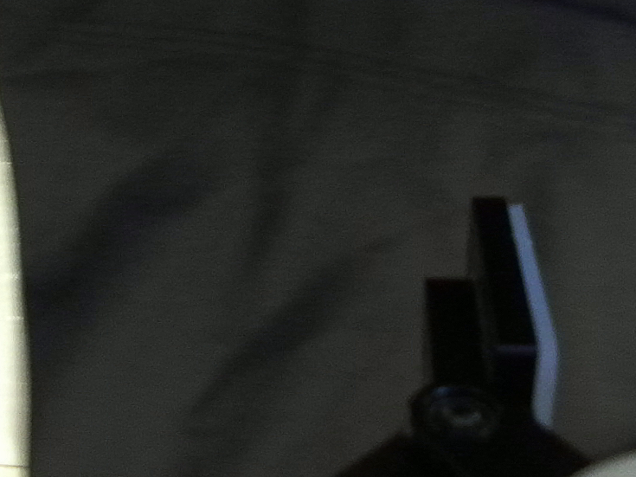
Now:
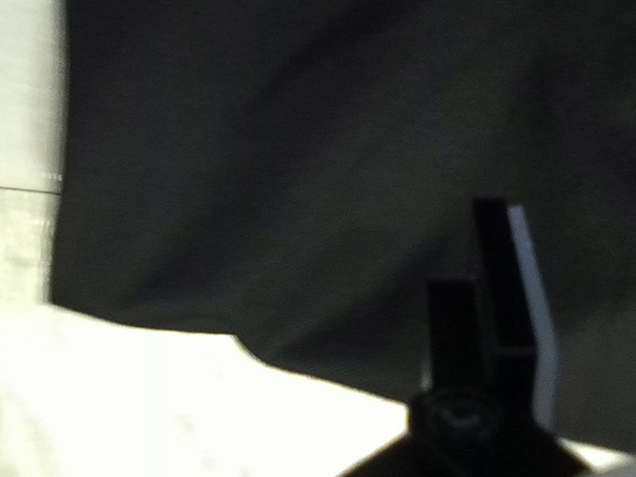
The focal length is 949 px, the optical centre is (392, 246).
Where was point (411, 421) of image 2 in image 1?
on the gripper
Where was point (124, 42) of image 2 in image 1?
[82, 360]
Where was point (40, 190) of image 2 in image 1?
[15, 465]
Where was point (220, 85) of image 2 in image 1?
[167, 393]
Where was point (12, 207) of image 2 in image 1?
out of view
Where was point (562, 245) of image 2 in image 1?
out of view
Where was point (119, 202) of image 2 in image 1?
out of view
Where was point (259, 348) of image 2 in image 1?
out of view
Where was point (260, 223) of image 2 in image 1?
out of view
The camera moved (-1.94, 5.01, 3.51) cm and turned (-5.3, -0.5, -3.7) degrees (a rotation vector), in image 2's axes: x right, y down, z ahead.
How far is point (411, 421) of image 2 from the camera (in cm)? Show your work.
Same point in image 1: it moves with the camera, so can't triangulate
Depth ≈ 10.7 cm
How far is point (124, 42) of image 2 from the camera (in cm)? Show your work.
Same point in image 1: (82, 360)
Lens distortion: small
Without the rotation = (82, 360) rotated by (5.3, 0.5, 3.7) degrees = (89, 252)
Parallax in y = 252 − 42 = 210 px
Pixels from centre = 252 − 246 = 6 px
Depth = (focal length × move down − pixels from centre × move ahead) / parallax = (949 × 5.01 − 6 × 3.51) / 210 = (4754.49 − 21.06) / 210 = 4733.43 / 210 = 22.5 cm
